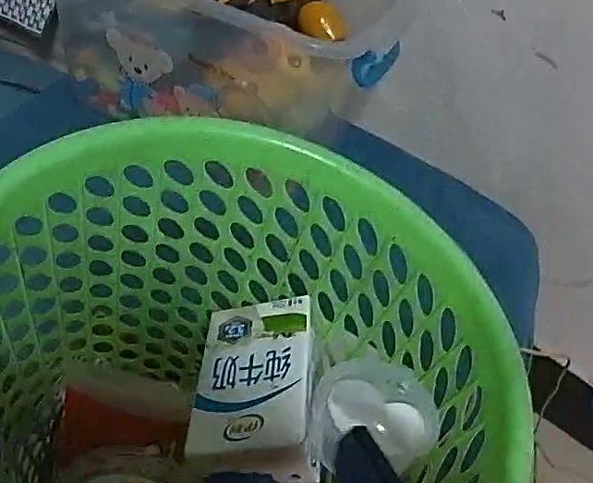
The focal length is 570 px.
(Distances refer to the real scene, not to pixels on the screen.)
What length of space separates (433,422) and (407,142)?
26.83 inches

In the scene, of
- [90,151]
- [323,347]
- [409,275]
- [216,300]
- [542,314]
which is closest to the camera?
[90,151]

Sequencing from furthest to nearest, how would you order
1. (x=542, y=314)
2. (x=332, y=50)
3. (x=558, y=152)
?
(x=542, y=314), (x=558, y=152), (x=332, y=50)

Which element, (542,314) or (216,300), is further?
(542,314)

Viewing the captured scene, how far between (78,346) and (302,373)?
0.497 ft

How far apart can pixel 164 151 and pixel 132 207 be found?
0.04m

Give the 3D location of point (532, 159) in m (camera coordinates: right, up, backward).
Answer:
(0.364, 0.126, -0.810)

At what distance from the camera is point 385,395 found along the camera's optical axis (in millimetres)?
264

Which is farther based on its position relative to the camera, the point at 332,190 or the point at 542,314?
the point at 542,314

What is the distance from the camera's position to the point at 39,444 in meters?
0.29

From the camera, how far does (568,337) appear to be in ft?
3.06

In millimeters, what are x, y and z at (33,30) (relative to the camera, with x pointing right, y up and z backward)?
(-376, 326, -748)

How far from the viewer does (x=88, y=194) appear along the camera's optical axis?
28.1cm

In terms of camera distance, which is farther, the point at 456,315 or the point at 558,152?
the point at 558,152

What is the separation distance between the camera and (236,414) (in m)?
0.28

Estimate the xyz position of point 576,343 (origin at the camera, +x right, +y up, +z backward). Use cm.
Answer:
(51.8, -16.8, -93.3)

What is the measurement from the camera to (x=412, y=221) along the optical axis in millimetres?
304

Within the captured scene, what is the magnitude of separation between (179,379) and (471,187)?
24.32 inches

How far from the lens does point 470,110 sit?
0.82m

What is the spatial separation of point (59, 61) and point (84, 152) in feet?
2.18

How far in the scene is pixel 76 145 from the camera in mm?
263

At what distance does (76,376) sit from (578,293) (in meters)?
0.84

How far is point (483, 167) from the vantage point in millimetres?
854
